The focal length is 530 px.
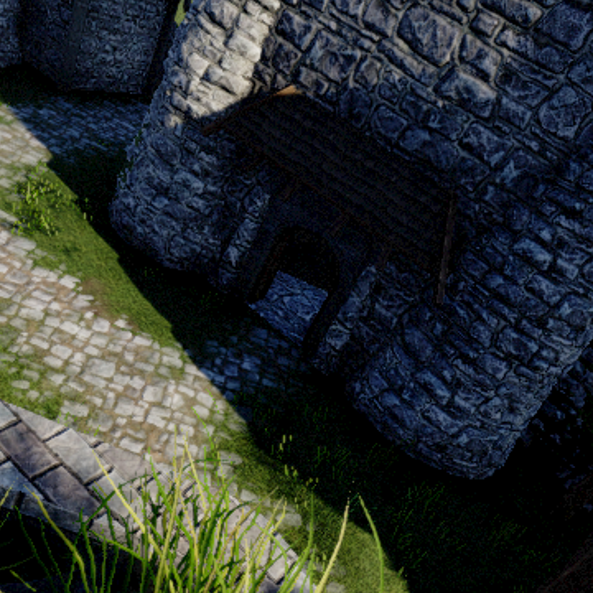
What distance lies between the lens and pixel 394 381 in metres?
11.2

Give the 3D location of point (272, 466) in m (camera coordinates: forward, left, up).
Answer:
(9.73, 0.39, -3.06)

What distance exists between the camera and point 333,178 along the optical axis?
34.9 feet

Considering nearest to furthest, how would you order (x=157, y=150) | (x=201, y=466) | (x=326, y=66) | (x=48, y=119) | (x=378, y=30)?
(x=201, y=466) < (x=378, y=30) < (x=326, y=66) < (x=157, y=150) < (x=48, y=119)

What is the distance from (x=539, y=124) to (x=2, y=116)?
15055mm

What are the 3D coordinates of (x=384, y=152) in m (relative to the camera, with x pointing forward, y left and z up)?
(10.48, -1.82, 2.95)

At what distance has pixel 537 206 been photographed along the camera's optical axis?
9244mm

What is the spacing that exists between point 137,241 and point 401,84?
748cm

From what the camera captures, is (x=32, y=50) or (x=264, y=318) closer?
(x=264, y=318)

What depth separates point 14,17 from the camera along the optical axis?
18.8 metres

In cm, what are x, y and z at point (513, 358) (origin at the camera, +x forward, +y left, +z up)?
(972, -412, -115)

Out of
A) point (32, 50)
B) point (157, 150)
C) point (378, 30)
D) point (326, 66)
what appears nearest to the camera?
point (378, 30)

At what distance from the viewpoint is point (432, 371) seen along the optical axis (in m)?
10.7

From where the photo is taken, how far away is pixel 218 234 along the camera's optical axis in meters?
13.5

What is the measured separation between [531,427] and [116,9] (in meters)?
19.4

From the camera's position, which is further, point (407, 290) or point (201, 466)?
point (407, 290)

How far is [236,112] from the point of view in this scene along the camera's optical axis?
37.0 feet

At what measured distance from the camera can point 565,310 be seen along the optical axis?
902cm

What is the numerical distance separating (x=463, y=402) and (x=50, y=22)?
1900 centimetres

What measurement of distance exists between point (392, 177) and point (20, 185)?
9.51 meters

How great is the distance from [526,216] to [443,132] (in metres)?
2.26

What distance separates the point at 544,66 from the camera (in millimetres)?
8717
